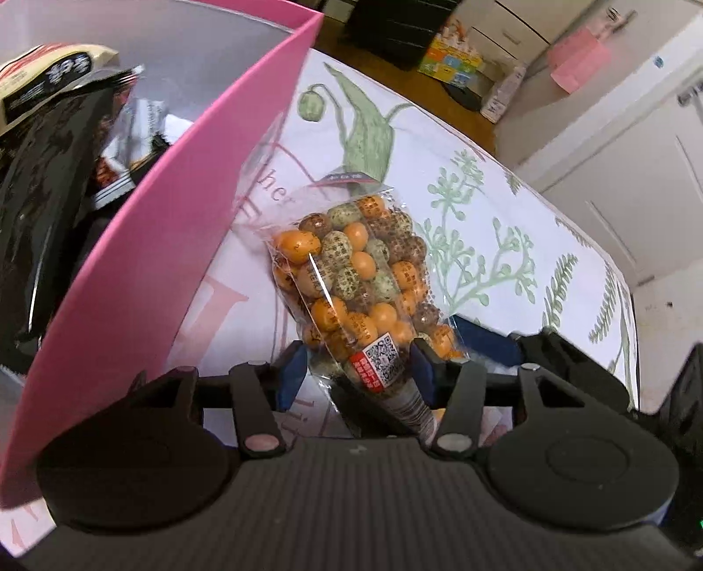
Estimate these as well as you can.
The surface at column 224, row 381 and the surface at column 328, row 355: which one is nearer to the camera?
The surface at column 224, row 381.

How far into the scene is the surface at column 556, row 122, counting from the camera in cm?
Around 93.8 centimeters.

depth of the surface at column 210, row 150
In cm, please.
Around 8.0 centimeters.

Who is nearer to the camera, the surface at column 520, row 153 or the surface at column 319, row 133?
The surface at column 319, row 133.

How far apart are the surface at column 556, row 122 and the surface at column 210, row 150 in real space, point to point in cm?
Around 125.7 centimeters.

